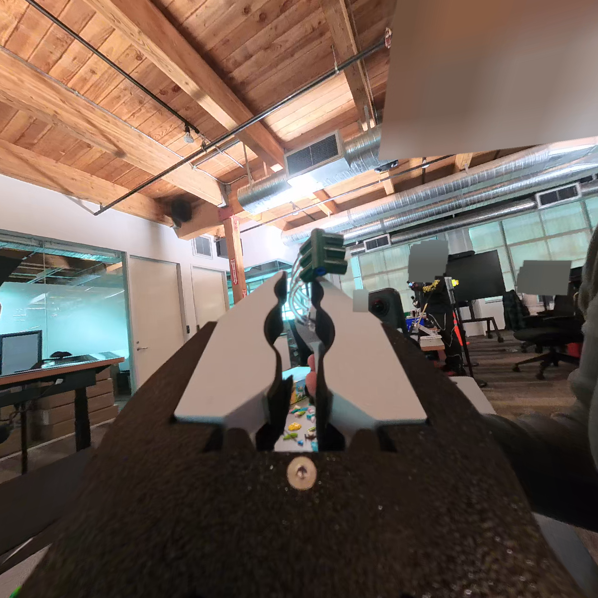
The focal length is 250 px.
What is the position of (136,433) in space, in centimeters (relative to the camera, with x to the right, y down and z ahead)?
(-3.9, 3.2, 6.0)

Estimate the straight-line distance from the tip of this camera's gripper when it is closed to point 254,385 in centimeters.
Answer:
9.1

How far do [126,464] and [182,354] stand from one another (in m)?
0.032

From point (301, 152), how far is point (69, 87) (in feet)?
7.431

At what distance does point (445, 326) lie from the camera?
3141 millimetres

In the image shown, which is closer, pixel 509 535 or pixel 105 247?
pixel 509 535

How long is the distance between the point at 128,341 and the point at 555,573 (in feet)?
15.215

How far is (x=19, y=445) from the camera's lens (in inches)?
107.89

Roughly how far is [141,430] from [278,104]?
281.6cm

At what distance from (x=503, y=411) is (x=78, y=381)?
296.9 centimetres

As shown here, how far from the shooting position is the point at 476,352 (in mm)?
4317

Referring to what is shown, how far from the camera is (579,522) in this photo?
25.2 centimetres

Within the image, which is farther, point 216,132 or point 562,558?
point 216,132

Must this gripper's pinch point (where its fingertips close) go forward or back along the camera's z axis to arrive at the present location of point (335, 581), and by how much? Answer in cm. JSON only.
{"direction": "back", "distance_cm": 11.4}

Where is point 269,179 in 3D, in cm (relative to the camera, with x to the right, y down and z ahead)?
(-36.9, -151.8, 318.0)

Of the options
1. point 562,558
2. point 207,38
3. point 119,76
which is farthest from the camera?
point 119,76

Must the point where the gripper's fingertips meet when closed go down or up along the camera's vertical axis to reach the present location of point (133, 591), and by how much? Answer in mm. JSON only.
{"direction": "down", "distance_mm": 58}

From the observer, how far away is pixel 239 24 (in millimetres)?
2090

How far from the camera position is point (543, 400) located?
2.118 metres

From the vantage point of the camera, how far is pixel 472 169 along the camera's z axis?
421.5 cm

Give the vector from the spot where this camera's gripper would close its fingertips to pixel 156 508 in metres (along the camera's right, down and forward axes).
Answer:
(-0.026, 0.053, -0.107)

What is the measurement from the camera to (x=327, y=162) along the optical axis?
8.834 ft

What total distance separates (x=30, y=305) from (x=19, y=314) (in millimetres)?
135

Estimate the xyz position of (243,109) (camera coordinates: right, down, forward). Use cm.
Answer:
(-61.4, -209.3, 277.1)

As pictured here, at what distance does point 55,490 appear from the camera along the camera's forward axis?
423 millimetres

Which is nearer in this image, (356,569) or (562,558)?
(356,569)

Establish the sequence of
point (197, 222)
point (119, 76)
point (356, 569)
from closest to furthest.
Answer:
point (356, 569)
point (119, 76)
point (197, 222)
